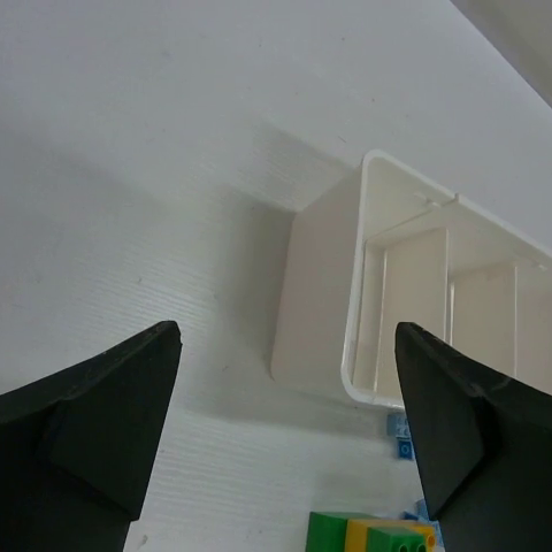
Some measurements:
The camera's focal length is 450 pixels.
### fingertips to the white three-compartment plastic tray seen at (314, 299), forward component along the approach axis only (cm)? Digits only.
7.5

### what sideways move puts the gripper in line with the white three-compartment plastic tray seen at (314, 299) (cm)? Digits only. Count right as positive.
0.8

